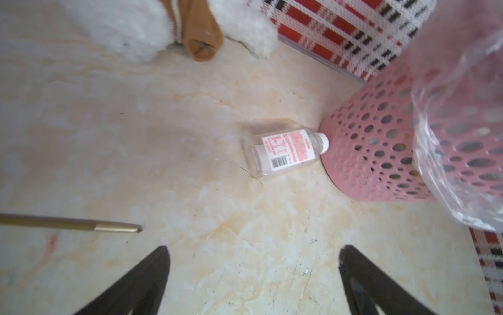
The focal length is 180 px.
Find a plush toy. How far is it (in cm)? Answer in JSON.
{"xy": [133, 27], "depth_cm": 21.0}
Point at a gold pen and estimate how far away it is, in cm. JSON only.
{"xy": [49, 222], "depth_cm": 18.2}
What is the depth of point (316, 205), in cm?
32.7
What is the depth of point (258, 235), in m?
0.267
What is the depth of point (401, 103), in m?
0.222
